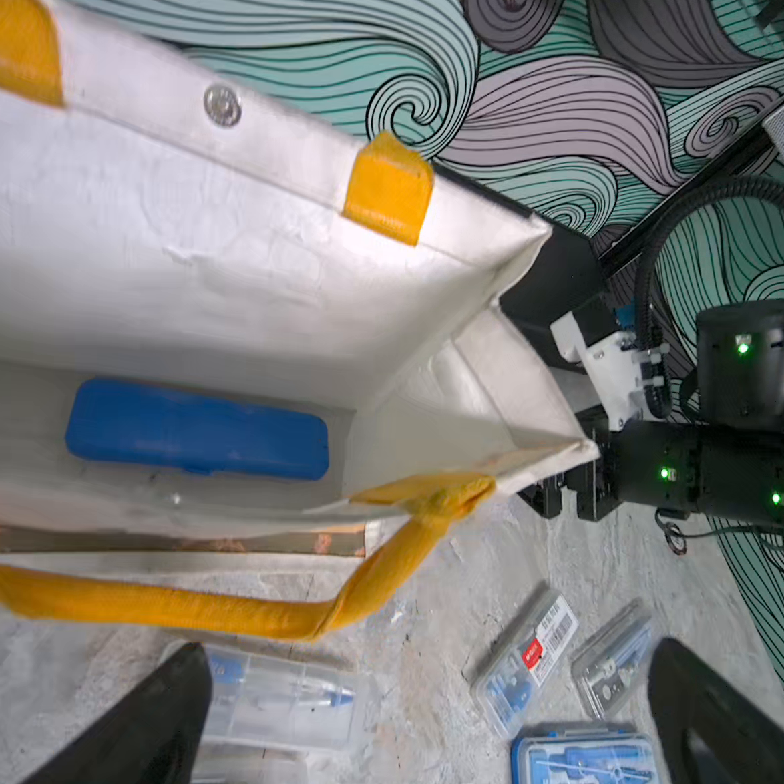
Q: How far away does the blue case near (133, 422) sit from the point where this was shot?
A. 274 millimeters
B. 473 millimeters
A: A
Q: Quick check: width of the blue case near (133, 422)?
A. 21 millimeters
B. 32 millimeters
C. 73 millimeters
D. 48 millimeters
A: D
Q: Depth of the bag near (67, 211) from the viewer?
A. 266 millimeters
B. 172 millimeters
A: B
